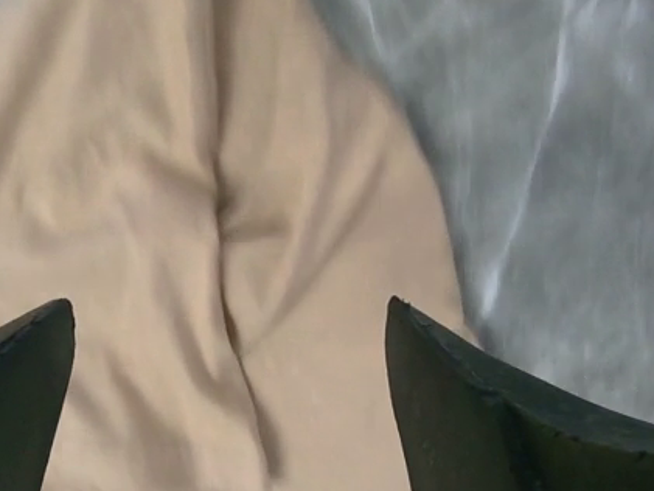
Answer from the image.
fingertips to the cloth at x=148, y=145 along approach axis:
14 centimetres
TCP lateral offset to the cloth:
Left 4 centimetres
